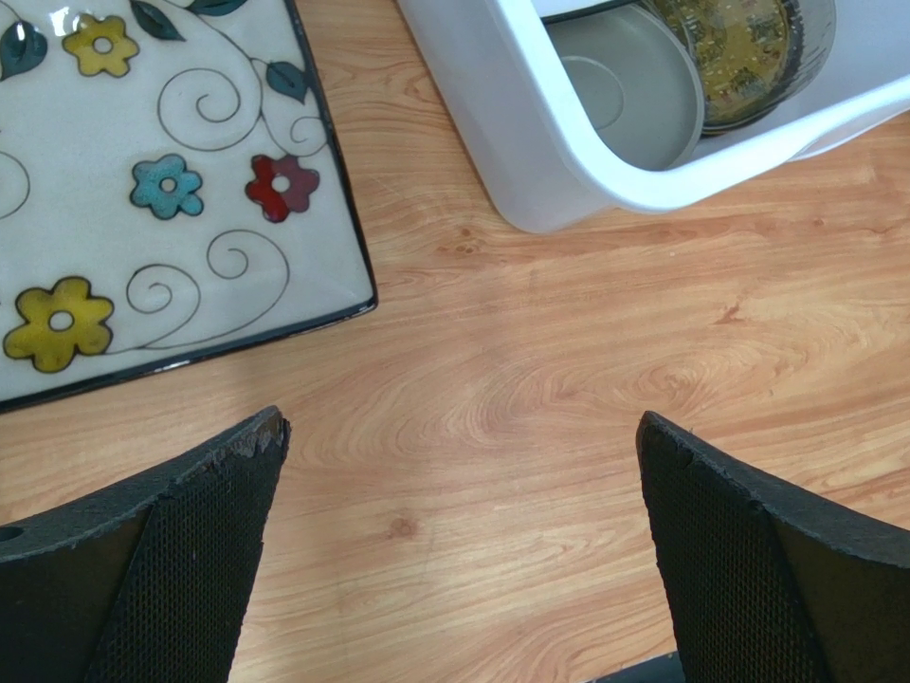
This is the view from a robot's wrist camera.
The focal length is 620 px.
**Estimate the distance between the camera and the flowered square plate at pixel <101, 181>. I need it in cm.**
Around 31.3 centimeters.

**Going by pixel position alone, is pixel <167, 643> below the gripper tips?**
Yes.

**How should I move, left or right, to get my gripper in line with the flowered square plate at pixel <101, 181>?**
Pretty sure it's left.

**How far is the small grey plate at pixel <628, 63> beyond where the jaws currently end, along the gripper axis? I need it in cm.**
About 29.2 centimeters, forward only.

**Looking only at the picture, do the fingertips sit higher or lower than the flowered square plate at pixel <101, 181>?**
The fingertips are lower in the picture.

